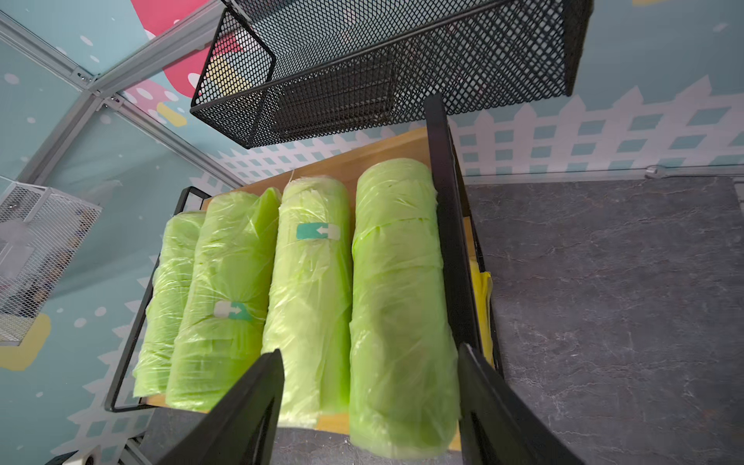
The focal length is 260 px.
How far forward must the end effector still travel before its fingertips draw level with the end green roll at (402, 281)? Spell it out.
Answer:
Four centimetres
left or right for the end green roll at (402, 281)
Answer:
Right
